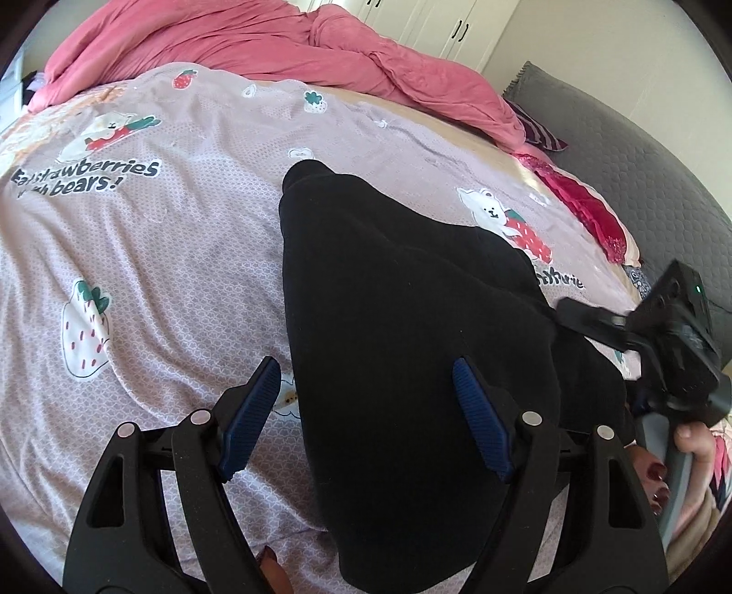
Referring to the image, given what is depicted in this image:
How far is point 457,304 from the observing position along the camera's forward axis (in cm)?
14.5

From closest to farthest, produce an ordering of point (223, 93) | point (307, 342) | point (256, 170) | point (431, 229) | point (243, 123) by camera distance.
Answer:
point (307, 342)
point (431, 229)
point (256, 170)
point (243, 123)
point (223, 93)

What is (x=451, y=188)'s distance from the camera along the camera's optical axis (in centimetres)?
37.8

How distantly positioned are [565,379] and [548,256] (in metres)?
0.259

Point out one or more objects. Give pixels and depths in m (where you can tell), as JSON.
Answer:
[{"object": "black garment", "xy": [403, 301], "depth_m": 0.138}, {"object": "crumpled pink duvet", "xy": [274, 41]}, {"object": "grey sofa", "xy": [641, 160]}, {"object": "lilac strawberry-print bedspread", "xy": [151, 238], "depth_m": 0.158}]

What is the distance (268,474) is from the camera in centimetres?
10.5

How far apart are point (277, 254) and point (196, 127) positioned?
0.223 meters

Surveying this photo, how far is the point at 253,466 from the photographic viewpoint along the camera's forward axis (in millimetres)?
105

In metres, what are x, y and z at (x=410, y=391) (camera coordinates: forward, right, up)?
(0.114, 0.019, -0.043)

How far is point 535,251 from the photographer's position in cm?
34.6

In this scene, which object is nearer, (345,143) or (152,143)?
(152,143)

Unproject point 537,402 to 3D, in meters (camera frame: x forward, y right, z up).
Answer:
(0.120, 0.090, -0.059)

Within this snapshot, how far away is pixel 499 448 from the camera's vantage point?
6.6 centimetres

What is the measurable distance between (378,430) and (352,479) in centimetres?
2.3

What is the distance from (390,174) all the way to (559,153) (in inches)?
55.48

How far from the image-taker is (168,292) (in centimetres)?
14.4

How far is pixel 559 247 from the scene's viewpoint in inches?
15.85

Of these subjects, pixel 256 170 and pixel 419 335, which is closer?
pixel 419 335
